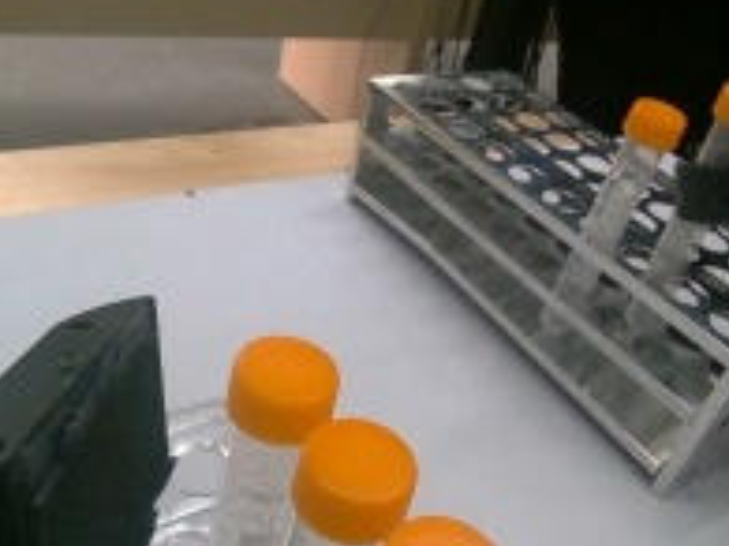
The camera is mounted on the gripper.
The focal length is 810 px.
Along the viewing direction, how far away is pixel (x=28, y=72) in inches?
Answer: ~86.7 inches
Along the viewing direction, how far away is pixel (x=600, y=499) in inches?
Answer: ~12.4 inches
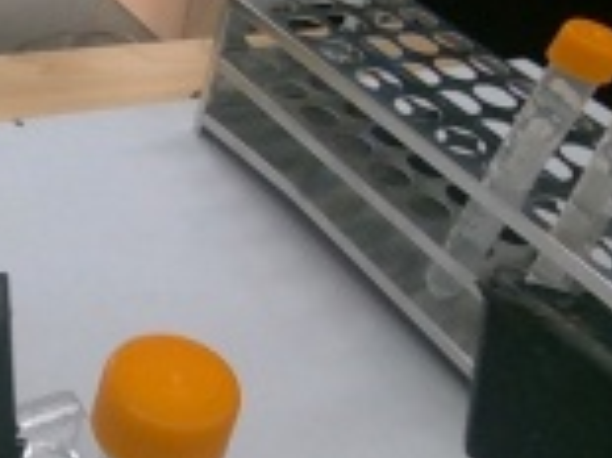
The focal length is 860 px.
Along the viewing direction, how far away is pixel (x=136, y=73) in inches?
Answer: ~20.3 inches
Along the viewing direction, how far away is pixel (x=41, y=309) in inches?
Answer: ~11.8 inches
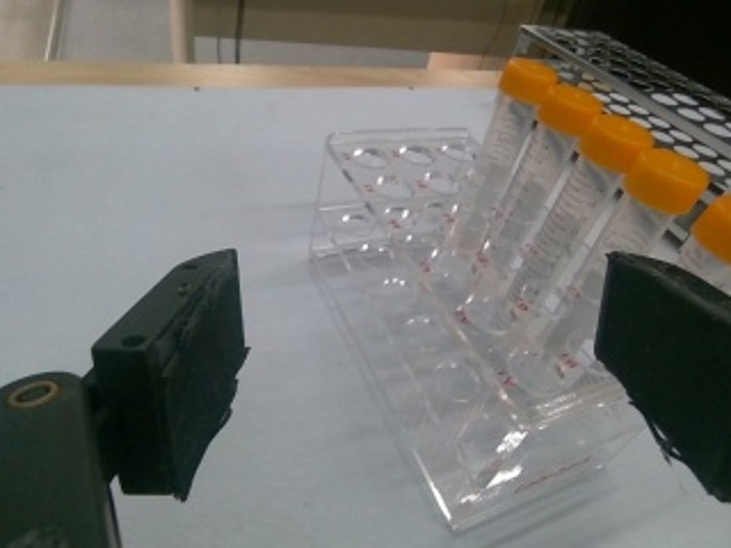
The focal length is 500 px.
Along the viewing direction, how far away is pixel (x=14, y=250) in inches?
Answer: ~9.3 inches
Along the viewing direction, how far away is pixel (x=645, y=373) in inches?
Answer: ~3.4 inches
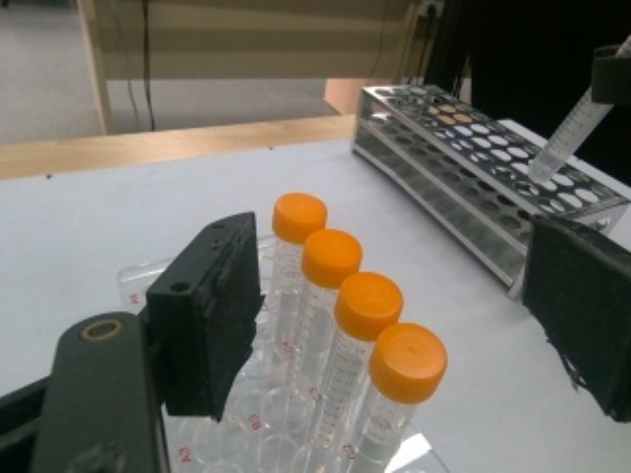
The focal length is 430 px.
Along the viewing direction, how far away is pixel (x=450, y=347) in inches?
Answer: ~10.8 inches
Along the viewing direction, how far away is pixel (x=608, y=454) in inches?
Answer: ~9.0 inches
